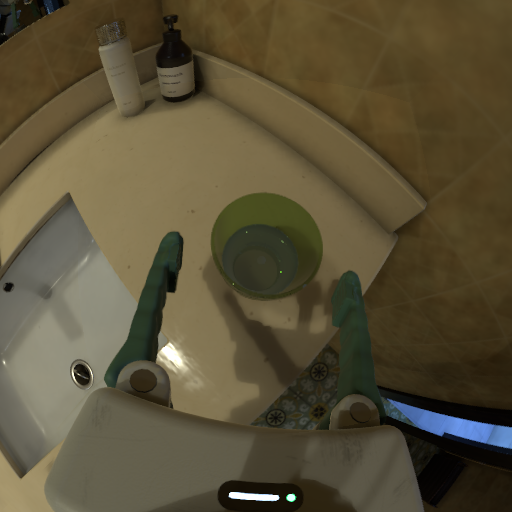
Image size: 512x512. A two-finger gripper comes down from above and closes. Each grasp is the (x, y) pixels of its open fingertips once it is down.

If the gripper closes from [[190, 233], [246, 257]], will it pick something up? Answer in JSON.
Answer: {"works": true}

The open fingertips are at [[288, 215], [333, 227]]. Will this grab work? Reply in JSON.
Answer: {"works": false, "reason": "finger_hits_object"}

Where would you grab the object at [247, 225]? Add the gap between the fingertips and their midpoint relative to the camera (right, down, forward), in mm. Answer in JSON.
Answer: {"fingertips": [[209, 281], [315, 279]], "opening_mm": 90, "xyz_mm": [7, 20, 187]}

